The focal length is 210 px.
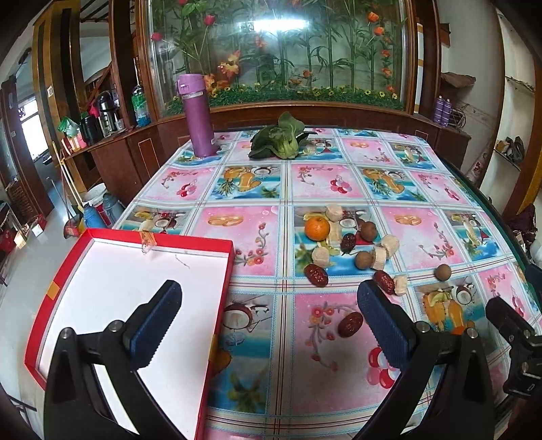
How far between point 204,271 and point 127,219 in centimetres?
20.1

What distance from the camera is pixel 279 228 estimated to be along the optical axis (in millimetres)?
285

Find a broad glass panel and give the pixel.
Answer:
[278,51]

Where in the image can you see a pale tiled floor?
(20, 271)

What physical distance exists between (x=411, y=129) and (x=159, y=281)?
1631mm

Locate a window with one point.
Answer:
(32, 135)

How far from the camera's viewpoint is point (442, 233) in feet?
0.82

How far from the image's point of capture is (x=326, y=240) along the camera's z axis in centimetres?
26.5

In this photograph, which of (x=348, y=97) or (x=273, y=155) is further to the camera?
(x=348, y=97)

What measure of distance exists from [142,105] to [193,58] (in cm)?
45.6

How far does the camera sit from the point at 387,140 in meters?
0.51

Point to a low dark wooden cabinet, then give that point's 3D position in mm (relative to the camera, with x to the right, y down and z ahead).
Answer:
(339, 117), at (446, -667, 1139)

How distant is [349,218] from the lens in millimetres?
291

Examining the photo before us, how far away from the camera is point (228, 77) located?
3.409 ft

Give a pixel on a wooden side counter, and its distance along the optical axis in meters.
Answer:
(108, 149), 1.088 meters

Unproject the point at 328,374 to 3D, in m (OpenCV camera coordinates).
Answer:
(0.052, 0.132, 0.141)

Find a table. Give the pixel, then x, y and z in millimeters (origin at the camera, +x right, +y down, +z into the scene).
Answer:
(339, 382), at (61, 139, 133)

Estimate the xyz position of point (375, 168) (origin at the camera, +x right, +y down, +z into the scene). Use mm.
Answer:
(240, -123, 411)

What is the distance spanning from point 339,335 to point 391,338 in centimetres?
12.1

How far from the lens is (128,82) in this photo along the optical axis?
0.97m

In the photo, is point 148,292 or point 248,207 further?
point 248,207

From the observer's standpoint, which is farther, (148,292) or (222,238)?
(222,238)

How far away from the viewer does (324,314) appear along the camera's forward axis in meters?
0.19
